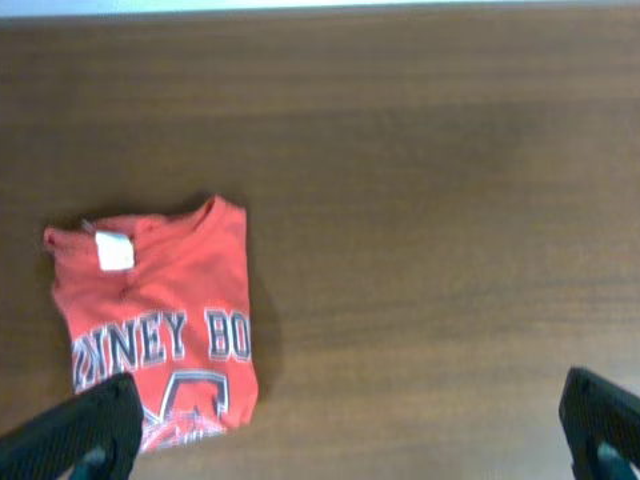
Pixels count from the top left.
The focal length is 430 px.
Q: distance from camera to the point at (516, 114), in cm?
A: Approximately 50.8 cm.
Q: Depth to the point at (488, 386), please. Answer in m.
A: Depth: 0.432 m.
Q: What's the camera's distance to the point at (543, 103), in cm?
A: Close to 51.1 cm.
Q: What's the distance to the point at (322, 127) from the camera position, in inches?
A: It's about 20.2 in away.
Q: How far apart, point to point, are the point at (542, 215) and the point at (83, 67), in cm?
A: It comes to 57.3 cm.
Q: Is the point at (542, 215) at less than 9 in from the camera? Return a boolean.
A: false
